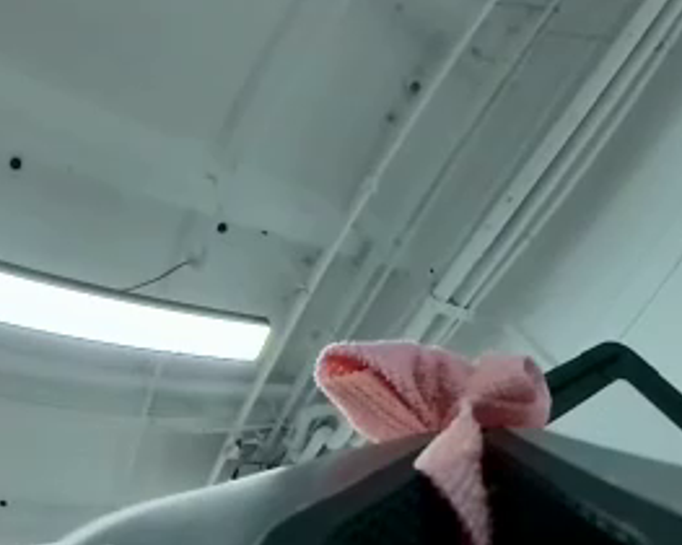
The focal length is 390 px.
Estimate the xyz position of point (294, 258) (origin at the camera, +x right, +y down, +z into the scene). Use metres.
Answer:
(-0.296, -0.088, 2.555)

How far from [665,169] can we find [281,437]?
2.875 m

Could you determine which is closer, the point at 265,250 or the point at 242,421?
the point at 242,421

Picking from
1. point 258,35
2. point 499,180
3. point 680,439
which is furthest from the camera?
point 499,180

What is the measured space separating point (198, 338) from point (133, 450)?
1.947 meters

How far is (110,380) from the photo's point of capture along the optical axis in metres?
2.377

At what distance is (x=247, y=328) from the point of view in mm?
1604

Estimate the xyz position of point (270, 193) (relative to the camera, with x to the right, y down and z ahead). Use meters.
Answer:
(-0.395, -0.429, 2.199)

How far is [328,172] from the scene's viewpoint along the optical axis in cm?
238.8

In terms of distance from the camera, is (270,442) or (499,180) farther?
(270,442)

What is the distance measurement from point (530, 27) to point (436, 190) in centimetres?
103.3

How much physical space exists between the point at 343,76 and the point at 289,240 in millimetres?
1022

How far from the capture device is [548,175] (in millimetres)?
1544

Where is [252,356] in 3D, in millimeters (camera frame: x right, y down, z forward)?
(-368, 347, 1678)

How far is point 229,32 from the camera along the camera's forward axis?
1.762 meters

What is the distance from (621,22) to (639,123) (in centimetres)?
63.3

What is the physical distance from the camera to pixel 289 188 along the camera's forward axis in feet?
7.606

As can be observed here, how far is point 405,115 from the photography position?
7.594 ft

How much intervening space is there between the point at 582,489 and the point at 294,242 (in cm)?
246.6

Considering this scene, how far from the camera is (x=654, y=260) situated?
147.3cm

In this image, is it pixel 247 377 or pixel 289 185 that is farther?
pixel 247 377

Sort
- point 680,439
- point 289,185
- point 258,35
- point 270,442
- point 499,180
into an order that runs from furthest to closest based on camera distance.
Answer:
1. point 270,442
2. point 289,185
3. point 499,180
4. point 258,35
5. point 680,439

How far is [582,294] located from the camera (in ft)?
5.765
